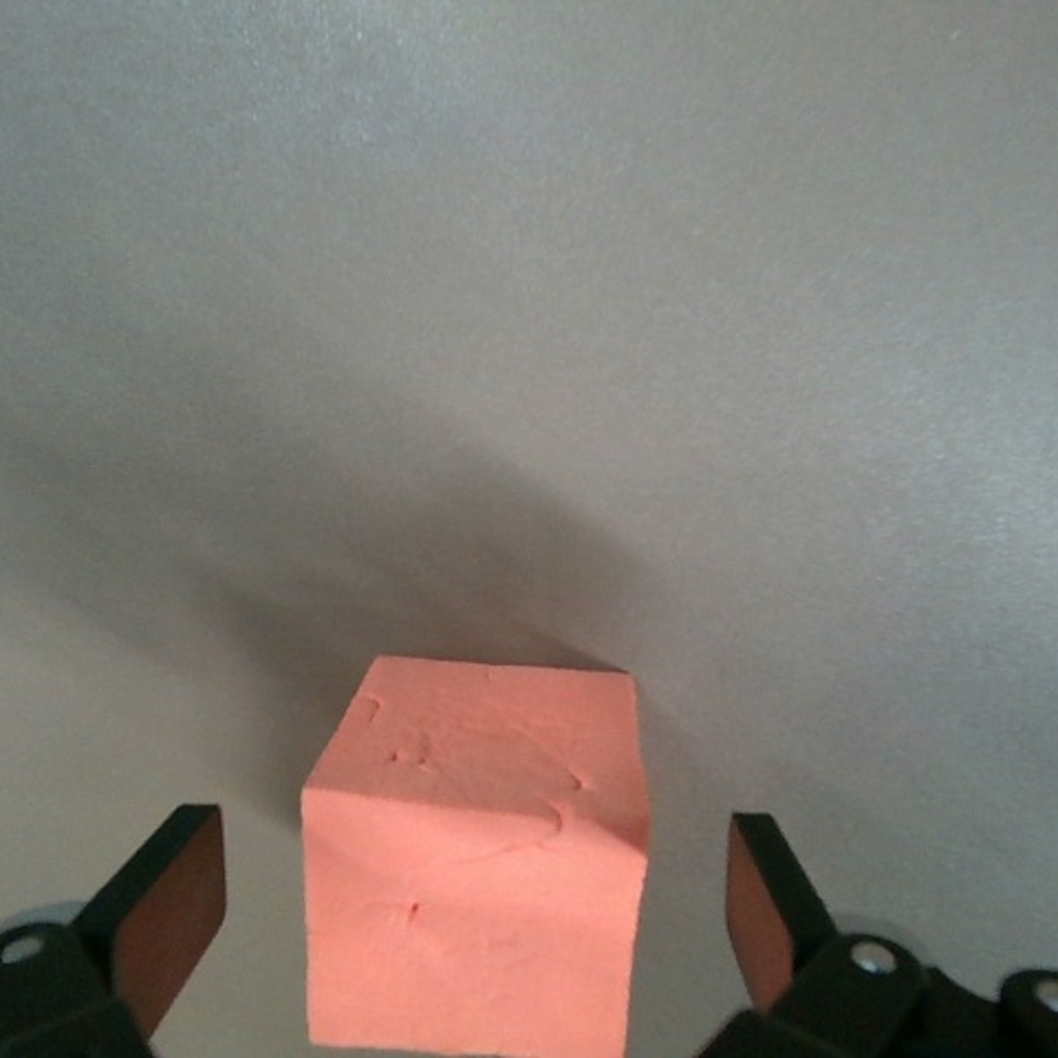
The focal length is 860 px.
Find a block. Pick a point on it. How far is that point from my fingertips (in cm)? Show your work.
Where the fingertips would meet: pixel (477, 861), depth ≈ 16.4 cm
Block: pixel (472, 803), depth ≈ 14.4 cm
Forward = object depth − fingertip depth = 14.4 − 16.4 = -2.0 cm
Right of the fingertips ≈ 0.0 cm
Down from the fingertips ≈ -1.8 cm
Total distance = √(forward² + right² + down²) = √((-2.0)² + 0.0² + (-1.8)²) = 2.7 cm
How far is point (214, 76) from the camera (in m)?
0.175
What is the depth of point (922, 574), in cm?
19.2
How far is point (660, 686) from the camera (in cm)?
20.4
